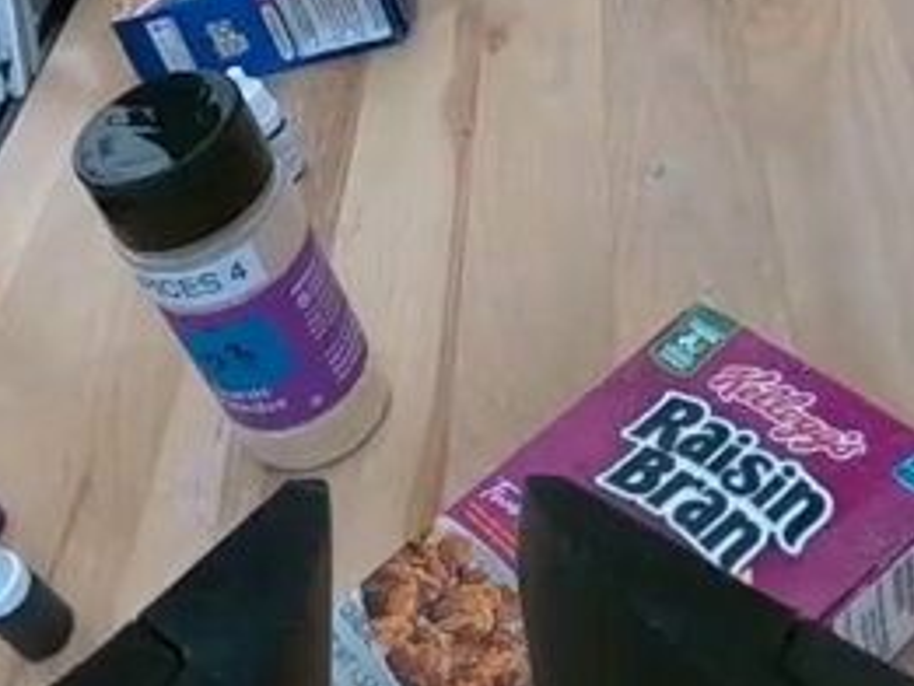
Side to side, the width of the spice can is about forty-two millimetres.
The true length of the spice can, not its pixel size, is one hundred fifteen millimetres.
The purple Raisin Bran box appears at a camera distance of two hundred twenty-eight millimetres.
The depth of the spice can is two hundred seventy-four millimetres.
